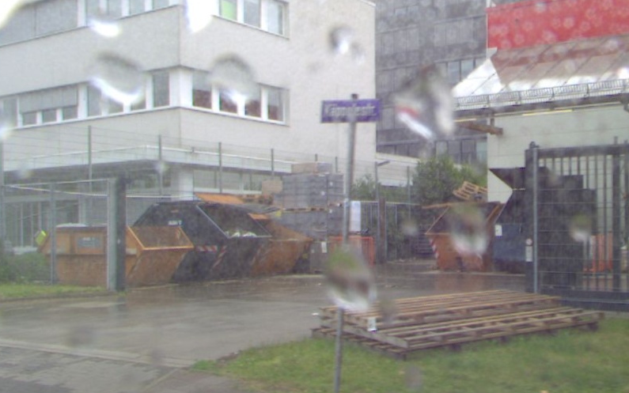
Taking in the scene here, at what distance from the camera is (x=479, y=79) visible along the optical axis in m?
24.9

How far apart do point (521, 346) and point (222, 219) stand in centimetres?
1542

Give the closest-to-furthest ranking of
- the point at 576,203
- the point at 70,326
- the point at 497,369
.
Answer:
1. the point at 497,369
2. the point at 576,203
3. the point at 70,326

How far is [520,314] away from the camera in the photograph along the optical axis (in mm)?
9975

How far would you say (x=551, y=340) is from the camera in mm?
8705

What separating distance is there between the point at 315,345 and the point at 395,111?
6376 centimetres

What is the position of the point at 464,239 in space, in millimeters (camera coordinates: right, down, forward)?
(4562, 1257, 22990)

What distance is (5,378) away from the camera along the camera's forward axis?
895 cm

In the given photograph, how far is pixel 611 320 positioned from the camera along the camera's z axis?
10.2 metres

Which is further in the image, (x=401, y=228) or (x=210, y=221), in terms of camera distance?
(x=401, y=228)

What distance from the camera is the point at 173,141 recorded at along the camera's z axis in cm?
3010

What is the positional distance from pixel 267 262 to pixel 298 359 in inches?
576

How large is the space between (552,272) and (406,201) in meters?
24.2

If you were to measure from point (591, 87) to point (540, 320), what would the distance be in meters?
11.9

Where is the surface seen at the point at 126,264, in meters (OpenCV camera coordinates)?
(-4.21, 1.51, 18.42)

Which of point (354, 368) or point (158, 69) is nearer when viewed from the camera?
point (354, 368)

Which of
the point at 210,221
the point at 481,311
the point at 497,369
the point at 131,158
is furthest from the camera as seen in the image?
the point at 131,158

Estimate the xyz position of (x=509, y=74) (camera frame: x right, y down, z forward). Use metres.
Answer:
(7.01, -4.18, 27.33)

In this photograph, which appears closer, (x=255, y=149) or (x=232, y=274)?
(x=232, y=274)

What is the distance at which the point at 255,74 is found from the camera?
108 ft

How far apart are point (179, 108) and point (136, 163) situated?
251 centimetres

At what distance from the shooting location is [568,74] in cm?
2578

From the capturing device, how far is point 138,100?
35899mm
